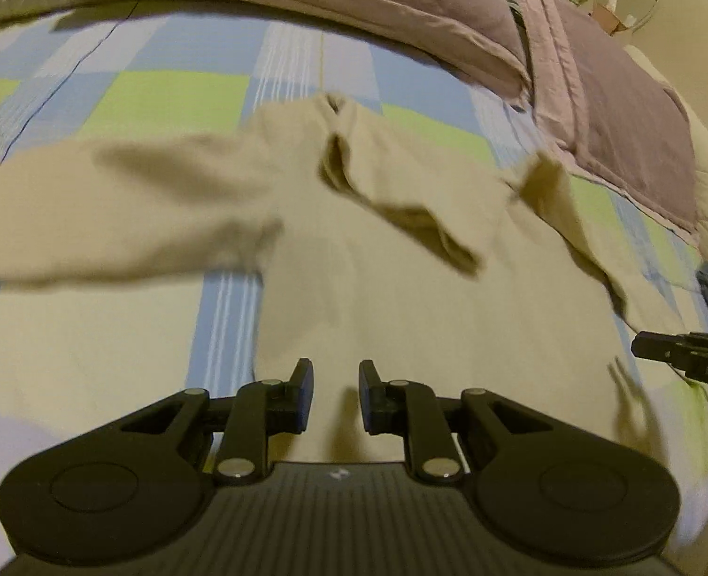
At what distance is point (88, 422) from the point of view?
0.135m

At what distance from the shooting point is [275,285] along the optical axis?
20.6cm

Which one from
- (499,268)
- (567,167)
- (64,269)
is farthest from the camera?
(567,167)

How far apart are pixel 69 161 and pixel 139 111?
8.1 centimetres

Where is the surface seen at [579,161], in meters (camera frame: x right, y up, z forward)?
(0.363, 0.201, 0.455)

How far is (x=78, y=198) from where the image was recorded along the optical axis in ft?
0.595

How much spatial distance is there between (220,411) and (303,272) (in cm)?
13.1

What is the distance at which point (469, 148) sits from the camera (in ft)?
1.166

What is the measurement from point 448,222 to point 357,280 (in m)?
0.082

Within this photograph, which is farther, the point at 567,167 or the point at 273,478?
the point at 567,167

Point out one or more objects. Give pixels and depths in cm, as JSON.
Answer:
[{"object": "checked bed", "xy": [173, 94], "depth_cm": 25.6}, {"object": "beige shirt", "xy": [393, 311], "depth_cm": 22.3}]

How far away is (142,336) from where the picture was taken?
0.167m

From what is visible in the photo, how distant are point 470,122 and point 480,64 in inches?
5.53

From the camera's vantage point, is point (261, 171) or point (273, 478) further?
point (261, 171)

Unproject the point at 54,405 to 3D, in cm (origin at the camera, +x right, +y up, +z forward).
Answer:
(-16.0, -6.3, 13.0)

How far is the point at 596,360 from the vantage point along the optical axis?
272mm

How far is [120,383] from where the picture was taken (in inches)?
5.97

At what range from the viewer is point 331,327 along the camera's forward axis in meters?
0.202
